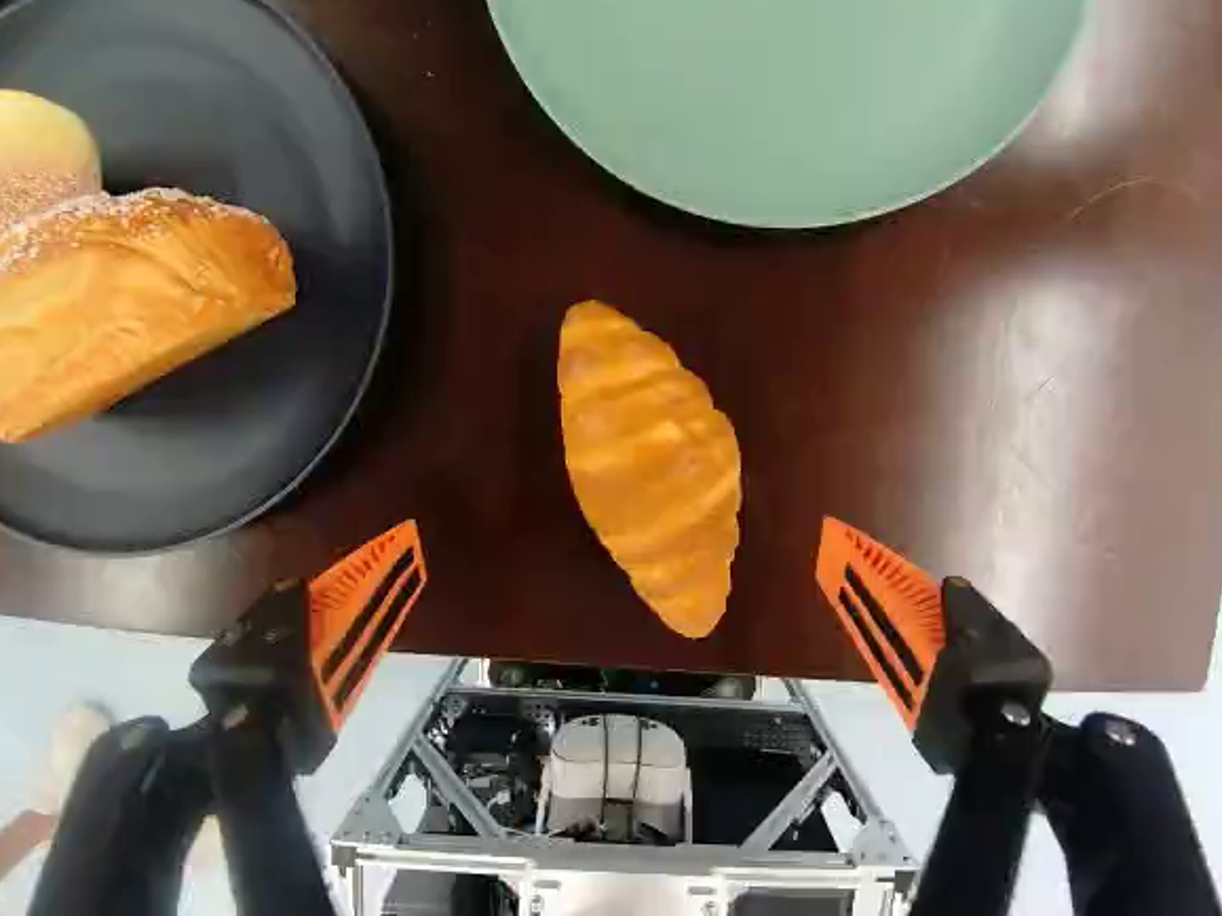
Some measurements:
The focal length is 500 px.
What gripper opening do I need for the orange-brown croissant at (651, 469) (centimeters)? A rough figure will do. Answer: About 7 centimeters.
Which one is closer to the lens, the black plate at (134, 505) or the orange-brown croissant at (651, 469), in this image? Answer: It looks like the orange-brown croissant is nearer.
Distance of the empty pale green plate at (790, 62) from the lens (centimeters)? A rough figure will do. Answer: 21 centimeters.
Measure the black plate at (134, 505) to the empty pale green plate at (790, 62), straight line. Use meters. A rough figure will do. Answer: I'd say 0.35 meters.
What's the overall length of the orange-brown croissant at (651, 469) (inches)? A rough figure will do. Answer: Looks like 5 inches.
